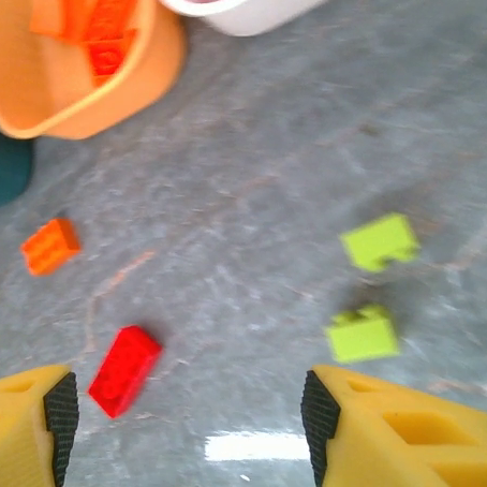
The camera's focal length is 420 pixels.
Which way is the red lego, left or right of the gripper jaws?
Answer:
Left
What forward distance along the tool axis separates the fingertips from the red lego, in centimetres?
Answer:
Around 16.6 centimeters
